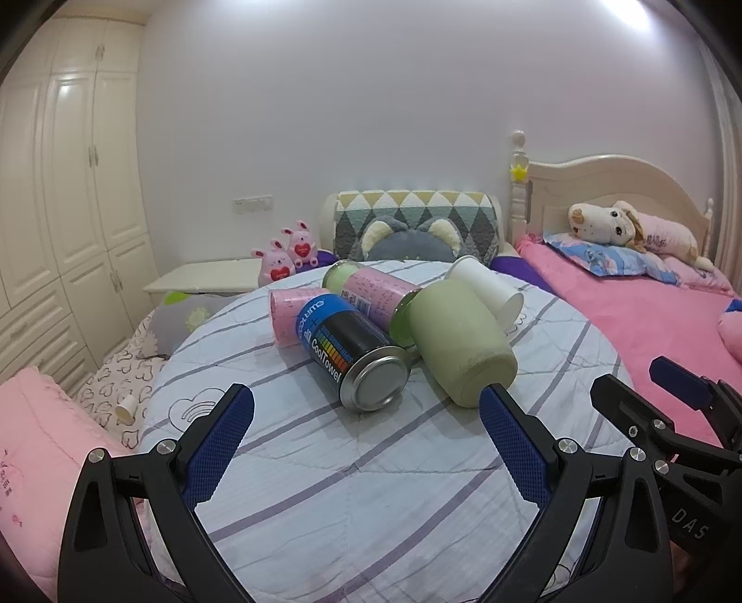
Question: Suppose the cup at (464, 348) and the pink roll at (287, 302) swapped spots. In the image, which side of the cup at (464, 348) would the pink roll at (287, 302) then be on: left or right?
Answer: Right

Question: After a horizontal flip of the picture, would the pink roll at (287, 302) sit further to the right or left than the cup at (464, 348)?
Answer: Right

